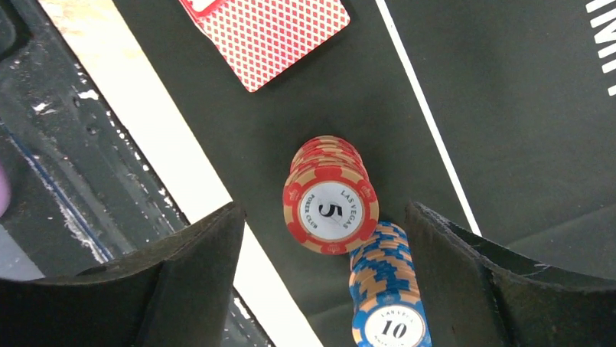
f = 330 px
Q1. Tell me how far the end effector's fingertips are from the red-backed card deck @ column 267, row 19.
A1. around 103 mm

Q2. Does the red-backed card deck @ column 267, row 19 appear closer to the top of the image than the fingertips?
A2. yes

